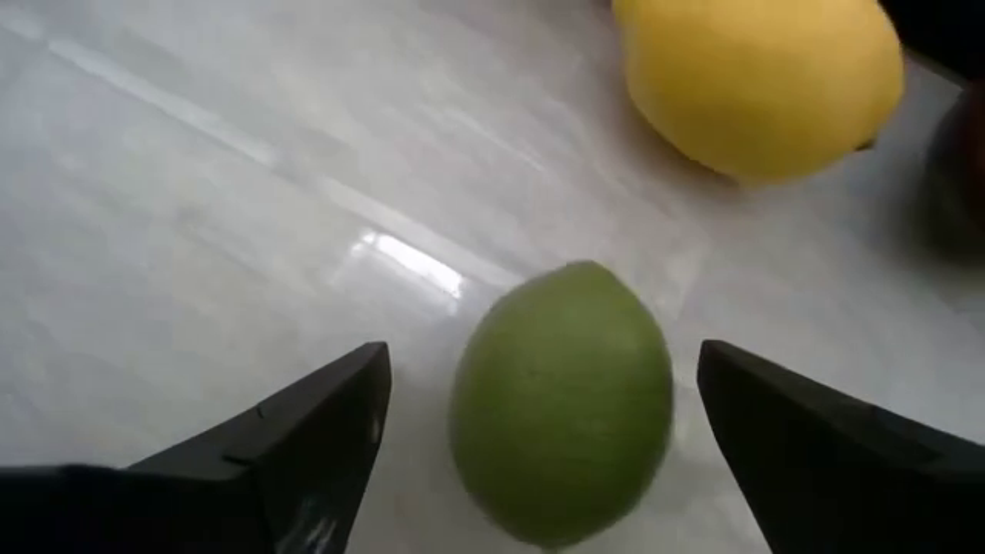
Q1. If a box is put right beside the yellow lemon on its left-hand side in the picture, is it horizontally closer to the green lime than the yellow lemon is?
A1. yes

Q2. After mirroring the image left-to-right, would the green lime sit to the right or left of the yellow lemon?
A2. right

